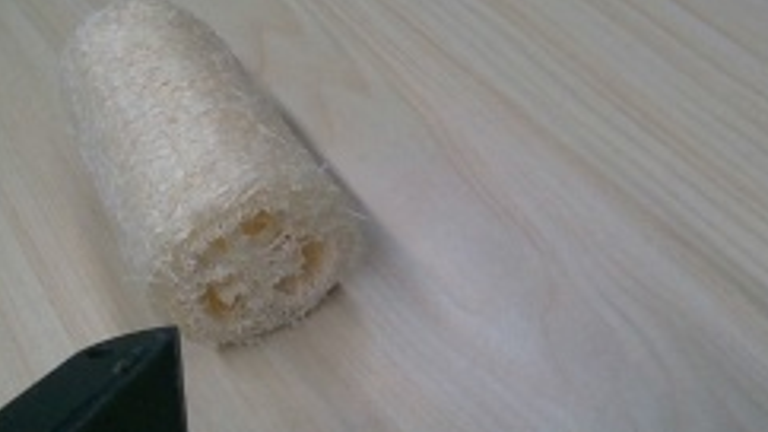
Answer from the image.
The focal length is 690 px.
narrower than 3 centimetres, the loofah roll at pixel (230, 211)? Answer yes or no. no
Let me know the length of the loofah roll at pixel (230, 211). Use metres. 0.088
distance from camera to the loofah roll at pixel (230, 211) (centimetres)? 13.5
